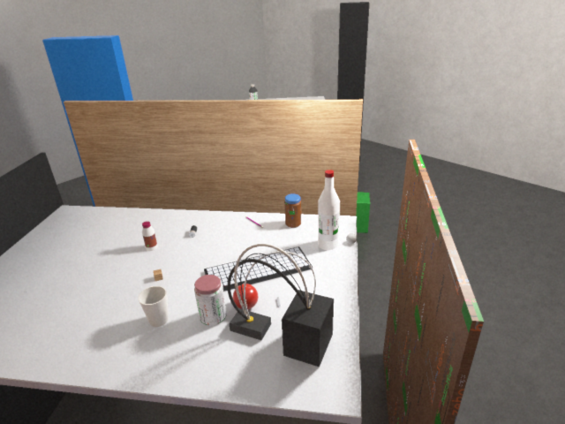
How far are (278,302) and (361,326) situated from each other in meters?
1.161

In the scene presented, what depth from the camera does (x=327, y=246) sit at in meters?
1.516

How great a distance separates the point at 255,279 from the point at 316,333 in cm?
40.2

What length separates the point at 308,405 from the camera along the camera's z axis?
3.230 ft

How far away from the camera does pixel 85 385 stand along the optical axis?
1054 millimetres

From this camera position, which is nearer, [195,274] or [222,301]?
[222,301]

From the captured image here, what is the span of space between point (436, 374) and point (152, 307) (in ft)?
2.534

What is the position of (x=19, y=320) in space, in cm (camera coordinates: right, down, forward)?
(-81.4, 33.7, 126.8)

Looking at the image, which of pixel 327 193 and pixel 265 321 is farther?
pixel 327 193

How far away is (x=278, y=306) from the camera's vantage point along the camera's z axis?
127.4cm

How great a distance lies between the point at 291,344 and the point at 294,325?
0.071m

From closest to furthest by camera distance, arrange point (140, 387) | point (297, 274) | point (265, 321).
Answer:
1. point (140, 387)
2. point (265, 321)
3. point (297, 274)

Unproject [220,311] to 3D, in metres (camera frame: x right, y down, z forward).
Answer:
(-0.182, 0.292, 1.201)

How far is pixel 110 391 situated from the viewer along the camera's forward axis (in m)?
1.043

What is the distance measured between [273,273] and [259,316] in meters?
0.224

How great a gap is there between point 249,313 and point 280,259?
29.4 cm

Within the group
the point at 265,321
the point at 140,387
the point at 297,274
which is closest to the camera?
the point at 140,387

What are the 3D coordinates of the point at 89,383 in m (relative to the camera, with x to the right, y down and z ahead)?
(-0.498, 0.445, 1.058)

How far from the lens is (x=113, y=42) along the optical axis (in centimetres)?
244.9

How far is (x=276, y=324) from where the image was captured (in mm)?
1213

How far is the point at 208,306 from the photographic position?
117.5cm

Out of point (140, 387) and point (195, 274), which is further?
point (195, 274)

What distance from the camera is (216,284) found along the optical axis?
117.1 centimetres
